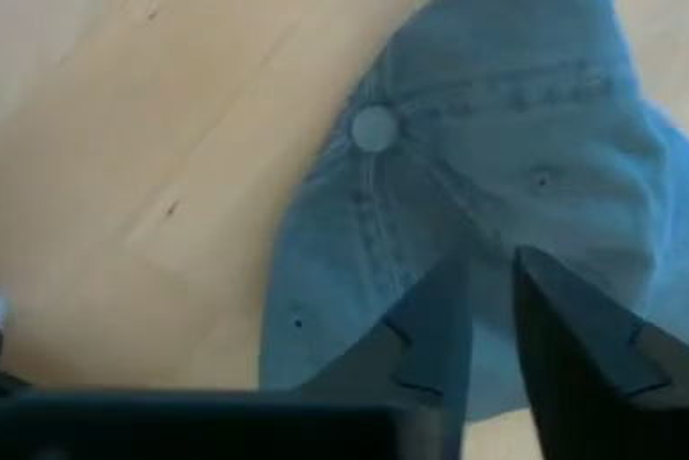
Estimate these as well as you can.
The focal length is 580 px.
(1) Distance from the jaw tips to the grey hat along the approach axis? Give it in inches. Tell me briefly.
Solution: Roughly 3.1 inches ahead of the tips.
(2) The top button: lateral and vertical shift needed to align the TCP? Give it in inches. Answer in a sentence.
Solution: Adjust 1.0 inches left and 0.3 inches up.
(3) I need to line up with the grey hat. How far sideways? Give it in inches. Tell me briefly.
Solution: Approximately 0.6 inches right.
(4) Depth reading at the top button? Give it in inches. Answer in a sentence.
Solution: Its depth is about 7.1 inches.
